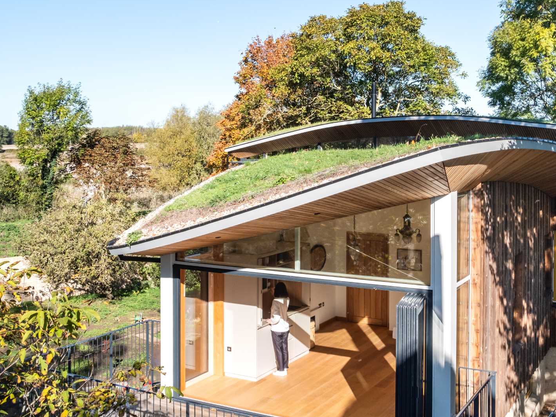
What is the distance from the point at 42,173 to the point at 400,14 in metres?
22.3

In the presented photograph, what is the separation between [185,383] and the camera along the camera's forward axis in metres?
9.03

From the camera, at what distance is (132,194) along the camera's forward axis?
3200cm

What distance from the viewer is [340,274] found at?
7.21 metres

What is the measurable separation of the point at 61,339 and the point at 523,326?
8038mm

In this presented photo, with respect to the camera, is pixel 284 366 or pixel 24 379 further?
pixel 284 366

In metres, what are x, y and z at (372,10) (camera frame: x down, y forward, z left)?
(-9.52, 25.44, -4.57)

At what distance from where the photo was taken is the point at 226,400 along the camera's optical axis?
868 centimetres

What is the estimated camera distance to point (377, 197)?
20.8 ft

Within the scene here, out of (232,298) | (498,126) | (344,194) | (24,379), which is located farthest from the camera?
(498,126)

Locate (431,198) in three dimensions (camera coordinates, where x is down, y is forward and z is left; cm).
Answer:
(-12, 656, -193)

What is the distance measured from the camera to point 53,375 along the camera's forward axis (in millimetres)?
4163

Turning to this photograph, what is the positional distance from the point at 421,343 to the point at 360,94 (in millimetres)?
22027

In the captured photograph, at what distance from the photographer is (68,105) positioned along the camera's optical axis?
33003mm

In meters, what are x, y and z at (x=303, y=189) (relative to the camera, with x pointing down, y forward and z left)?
(-0.23, 6.28, -0.30)

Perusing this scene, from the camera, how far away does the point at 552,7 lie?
93.2 ft

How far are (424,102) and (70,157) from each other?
20870mm

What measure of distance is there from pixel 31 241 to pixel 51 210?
78.4 inches

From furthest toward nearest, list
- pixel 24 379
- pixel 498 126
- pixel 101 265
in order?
1. pixel 101 265
2. pixel 498 126
3. pixel 24 379

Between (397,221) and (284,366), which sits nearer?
(397,221)

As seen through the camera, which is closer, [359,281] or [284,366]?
[359,281]

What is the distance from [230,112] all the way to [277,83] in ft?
11.3

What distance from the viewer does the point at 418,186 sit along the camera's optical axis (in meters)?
6.06
